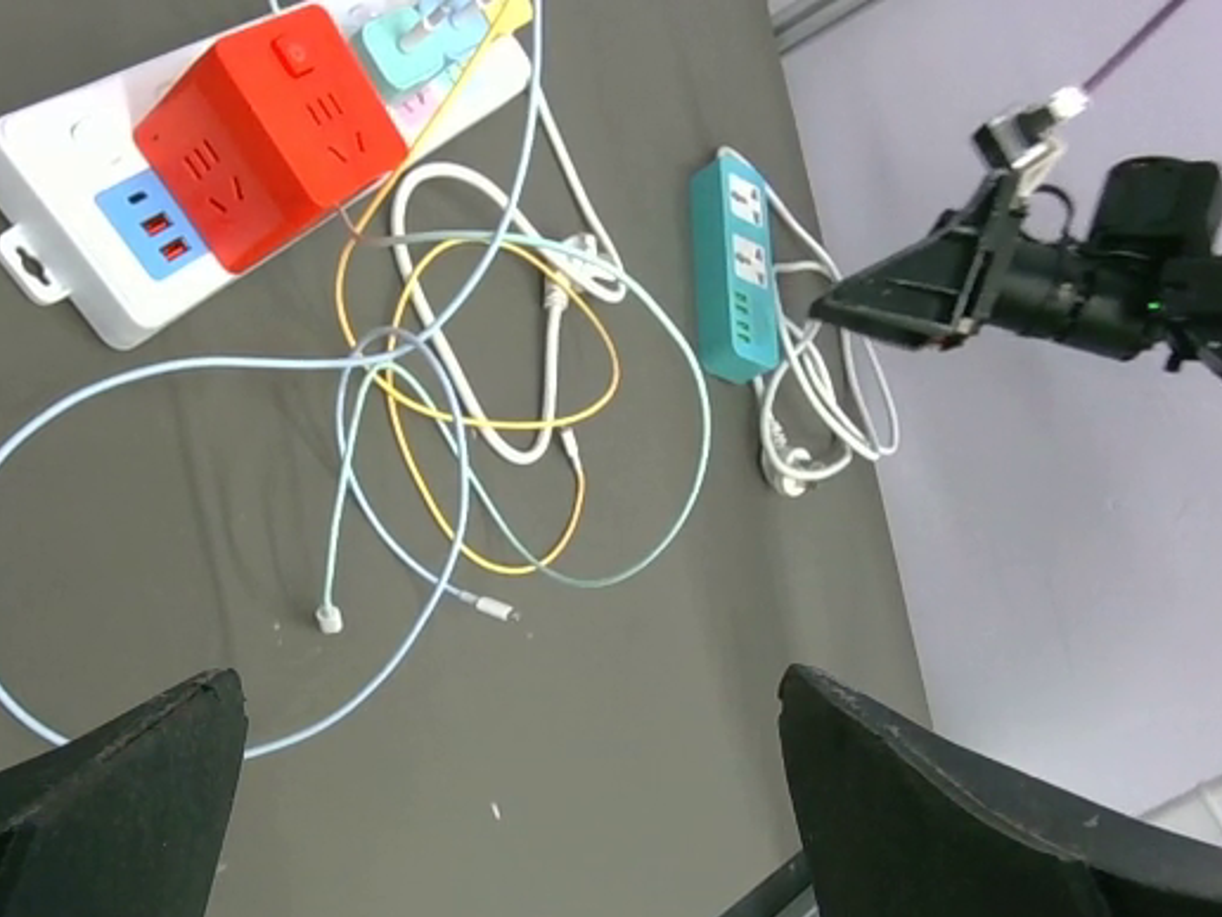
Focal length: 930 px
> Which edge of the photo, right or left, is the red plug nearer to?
left
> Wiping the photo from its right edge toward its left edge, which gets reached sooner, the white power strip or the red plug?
the red plug
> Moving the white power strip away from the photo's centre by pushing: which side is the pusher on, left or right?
right
